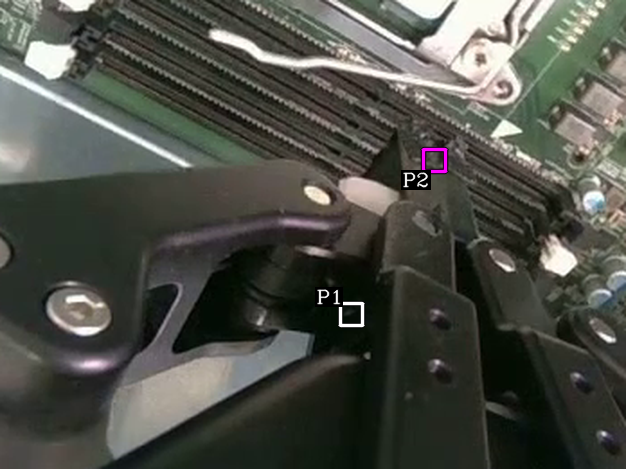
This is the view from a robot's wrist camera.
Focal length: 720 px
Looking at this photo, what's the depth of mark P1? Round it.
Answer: roughly 11 centimeters
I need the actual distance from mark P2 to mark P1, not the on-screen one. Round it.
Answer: roughly 5 centimeters
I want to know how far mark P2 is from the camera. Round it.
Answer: roughly 15 centimeters
